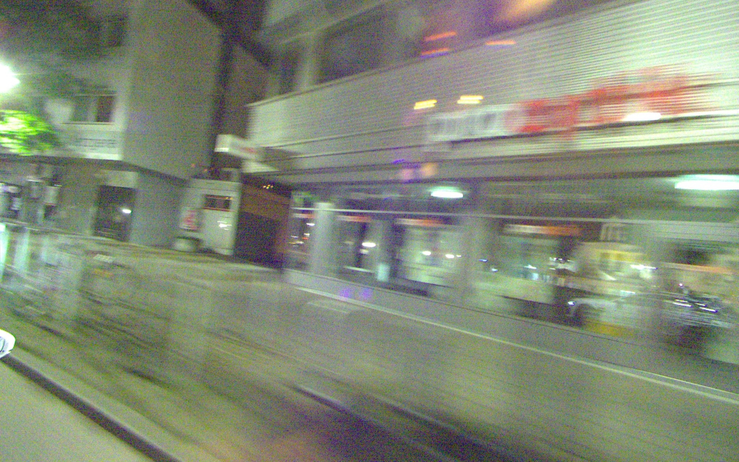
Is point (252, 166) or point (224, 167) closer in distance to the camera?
point (252, 166)

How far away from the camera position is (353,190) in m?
11.3

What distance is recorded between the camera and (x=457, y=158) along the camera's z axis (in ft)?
21.0

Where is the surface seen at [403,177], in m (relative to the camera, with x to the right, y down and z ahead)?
(0.73, -1.40, 8.62)

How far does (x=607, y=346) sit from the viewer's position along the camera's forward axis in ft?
19.7

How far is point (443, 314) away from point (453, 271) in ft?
2.92

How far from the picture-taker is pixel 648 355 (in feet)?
18.5

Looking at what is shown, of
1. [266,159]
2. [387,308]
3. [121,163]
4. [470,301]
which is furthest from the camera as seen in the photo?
[121,163]

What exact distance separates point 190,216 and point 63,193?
5825 mm

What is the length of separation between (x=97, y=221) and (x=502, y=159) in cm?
1753

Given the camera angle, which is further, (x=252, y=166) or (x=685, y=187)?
(x=252, y=166)

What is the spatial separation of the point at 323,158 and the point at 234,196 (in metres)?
10.4

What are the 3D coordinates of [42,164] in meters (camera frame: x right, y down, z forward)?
(-15.76, -3.53, 18.22)

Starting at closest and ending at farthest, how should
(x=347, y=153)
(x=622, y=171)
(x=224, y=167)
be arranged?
(x=622, y=171)
(x=347, y=153)
(x=224, y=167)

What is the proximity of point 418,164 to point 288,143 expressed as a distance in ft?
12.9

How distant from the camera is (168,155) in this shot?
1734 centimetres

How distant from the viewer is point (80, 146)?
1596 centimetres

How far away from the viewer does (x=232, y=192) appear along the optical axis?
1766 cm

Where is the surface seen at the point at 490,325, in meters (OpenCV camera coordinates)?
(2.28, 1.55, 7.25)

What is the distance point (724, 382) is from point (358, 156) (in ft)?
23.3

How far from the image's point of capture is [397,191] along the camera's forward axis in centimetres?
1041

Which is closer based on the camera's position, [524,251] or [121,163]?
[524,251]

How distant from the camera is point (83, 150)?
15.9m
